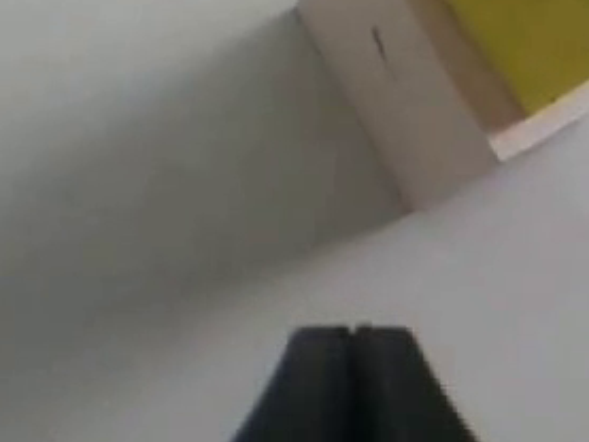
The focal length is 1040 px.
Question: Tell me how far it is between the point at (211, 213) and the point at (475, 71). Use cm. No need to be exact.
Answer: 10 cm

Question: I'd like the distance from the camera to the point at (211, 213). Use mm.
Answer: 327 mm

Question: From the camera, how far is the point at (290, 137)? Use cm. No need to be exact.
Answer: 34 cm

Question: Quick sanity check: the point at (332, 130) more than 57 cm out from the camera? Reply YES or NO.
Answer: NO

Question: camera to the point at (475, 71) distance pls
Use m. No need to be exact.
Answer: 0.27 m

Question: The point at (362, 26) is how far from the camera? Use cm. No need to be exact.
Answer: 30 cm

